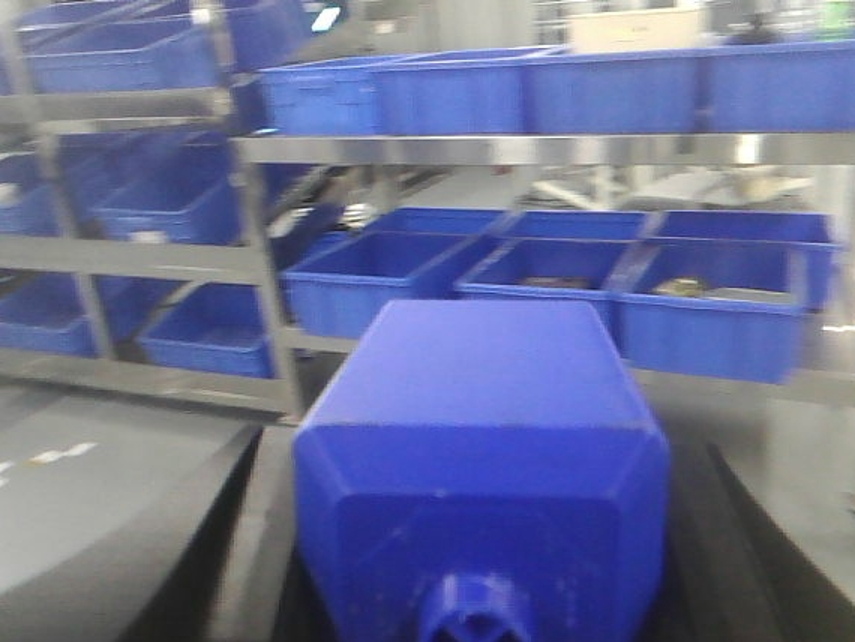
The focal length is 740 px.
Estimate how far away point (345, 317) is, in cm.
194.3
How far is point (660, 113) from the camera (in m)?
1.528
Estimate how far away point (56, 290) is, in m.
2.557
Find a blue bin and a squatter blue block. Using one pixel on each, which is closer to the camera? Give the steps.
Blue bin: pixel (800, 83), depth ≈ 141.1 cm
Squatter blue block: pixel (483, 450), depth ≈ 8.3 cm
Compare the depths: 8.3 < 141.1
Closer: squatter blue block
